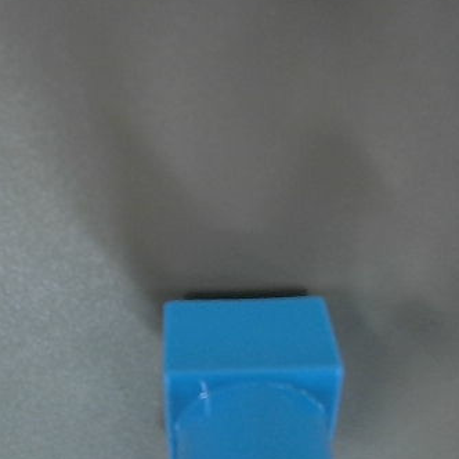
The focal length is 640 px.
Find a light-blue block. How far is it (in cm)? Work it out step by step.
Location: (255, 372)
Endpoints: (166, 414), (336, 414)
Size in the image = 336 - 166 = 170 px
True size: about 2.9 cm
Depth = focal length * true size / size in the image = 640 * 2.9 / 170 = 10.9 cm
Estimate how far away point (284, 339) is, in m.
0.113
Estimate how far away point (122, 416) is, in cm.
15.3
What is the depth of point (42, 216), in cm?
11.9
